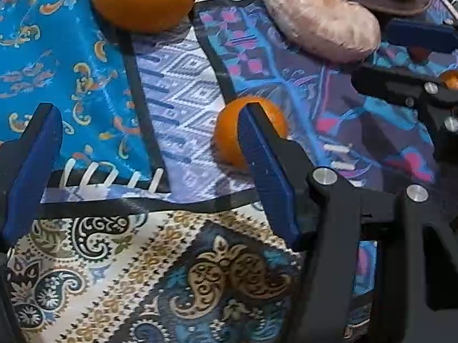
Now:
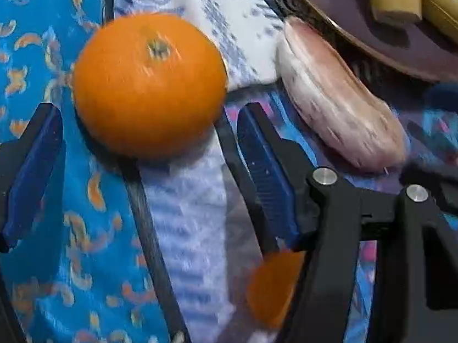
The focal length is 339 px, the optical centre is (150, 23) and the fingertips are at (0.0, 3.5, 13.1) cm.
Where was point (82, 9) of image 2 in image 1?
out of view
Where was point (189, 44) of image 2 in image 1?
out of view
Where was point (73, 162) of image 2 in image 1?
[84, 32]
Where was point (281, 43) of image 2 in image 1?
out of view
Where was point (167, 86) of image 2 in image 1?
out of view
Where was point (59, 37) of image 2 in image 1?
out of view
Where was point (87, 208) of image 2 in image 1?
[92, 59]
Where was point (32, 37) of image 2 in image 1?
out of view
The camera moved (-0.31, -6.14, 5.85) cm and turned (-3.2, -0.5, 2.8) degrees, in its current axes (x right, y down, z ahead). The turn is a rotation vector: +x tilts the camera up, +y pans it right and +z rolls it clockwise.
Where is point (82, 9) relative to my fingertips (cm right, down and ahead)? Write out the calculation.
In image 1: out of view, so can't triangulate
Depth ≈ 18.5 cm
Right of the camera = (x − centre x) × depth ÷ focal length = (82 − 150) × 18.5 ÷ 339 = -3.7 cm
Down from the camera = (y − centre y) × depth ÷ focal length = (9 − 23) × 18.5 ÷ 339 = -0.8 cm
Offset = (right, down, depth) − fingertips = (-3.7, -0.8, 18.5) − (0.0, 3.5, 13.1) = (-3.7, -4.3, 5.4) cm
Between the fingers? no
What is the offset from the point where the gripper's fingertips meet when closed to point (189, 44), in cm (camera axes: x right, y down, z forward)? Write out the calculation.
In image 1: out of view, so can't triangulate
Depth ≈ 13.0 cm
Right of the camera = (x − centre x) × depth ÷ focal length = (189 − 150) × 13.0 ÷ 339 = 1.5 cm
Down from the camera = (y − centre y) × depth ÷ focal length = (44 − 23) × 13.0 ÷ 339 = 0.8 cm
Offset = (right, down, depth) − fingertips = (1.5, 0.8, 13.0) − (0.0, 3.5, 13.1) = (1.5, -2.7, -0.1) cm
Between the fingers? no
